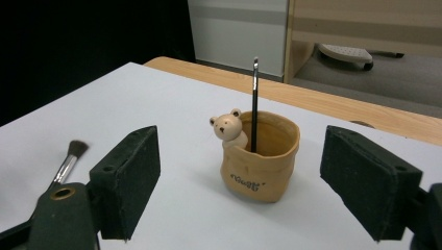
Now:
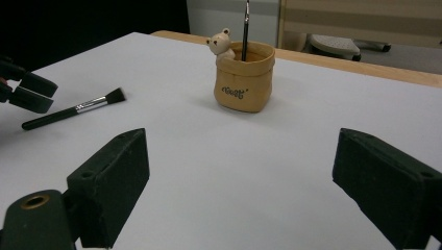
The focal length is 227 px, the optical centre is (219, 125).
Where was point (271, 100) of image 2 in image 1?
[292, 182]
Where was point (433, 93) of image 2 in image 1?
out of view
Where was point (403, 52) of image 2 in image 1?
[419, 58]
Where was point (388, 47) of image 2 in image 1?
[402, 54]
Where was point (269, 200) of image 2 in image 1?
out of view
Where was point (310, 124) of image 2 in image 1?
[344, 226]
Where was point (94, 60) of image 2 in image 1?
[83, 104]
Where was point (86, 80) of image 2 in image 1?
[71, 136]
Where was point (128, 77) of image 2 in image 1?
[120, 133]
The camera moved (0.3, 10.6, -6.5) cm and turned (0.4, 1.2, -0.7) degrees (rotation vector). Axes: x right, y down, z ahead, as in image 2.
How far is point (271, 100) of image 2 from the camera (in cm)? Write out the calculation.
In image 1: (292, 182)
Lens distortion: small
With the camera's turn undone = (292, 182) rotated by (-0.4, -1.2, 0.7) degrees = (286, 184)
Disparity in y = 184 - 100 = 84 px
Pixels from centre = 184 - 125 = 59 px
Depth = (focal length * move down - pixels from centre * move ahead) / disparity = (227 * 10.6 - 59 * (-6.5)) / 84 = (2406.2 - (-383.5)) / 84 = 2789.7 / 84 = 33.2 cm
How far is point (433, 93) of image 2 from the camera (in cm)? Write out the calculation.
In image 1: out of view, so can't triangulate
Estimated depth ≈ 32.8 cm
